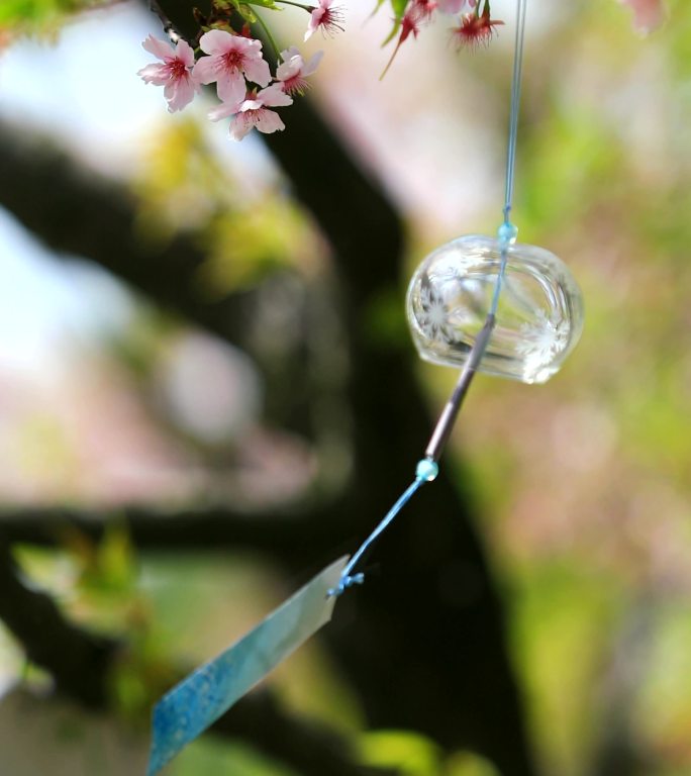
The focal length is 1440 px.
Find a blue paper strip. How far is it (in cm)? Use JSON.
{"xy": [239, 667], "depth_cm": 60.7}
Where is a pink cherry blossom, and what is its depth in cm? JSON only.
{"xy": [254, 112], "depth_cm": 56.3}
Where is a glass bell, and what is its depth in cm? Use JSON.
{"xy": [518, 311], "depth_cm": 64.7}
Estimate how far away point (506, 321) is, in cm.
64.8
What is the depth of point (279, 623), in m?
0.607
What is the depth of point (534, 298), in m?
0.644
